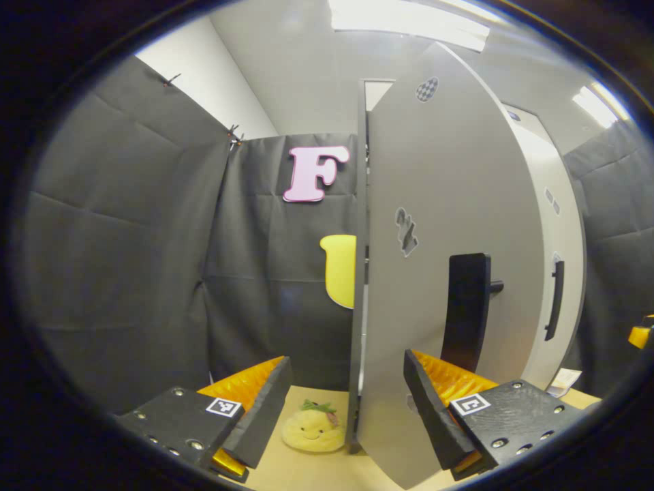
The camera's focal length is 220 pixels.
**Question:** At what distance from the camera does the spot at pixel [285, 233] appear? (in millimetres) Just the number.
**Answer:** 1016

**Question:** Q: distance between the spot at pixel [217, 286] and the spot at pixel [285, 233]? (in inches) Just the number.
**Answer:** 17.6

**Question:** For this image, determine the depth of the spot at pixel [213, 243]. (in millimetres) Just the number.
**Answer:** 1005

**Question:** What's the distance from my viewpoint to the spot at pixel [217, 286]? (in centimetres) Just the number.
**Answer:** 94.6

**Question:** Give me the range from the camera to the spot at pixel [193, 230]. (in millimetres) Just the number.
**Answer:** 892

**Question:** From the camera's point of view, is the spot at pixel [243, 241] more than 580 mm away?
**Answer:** yes

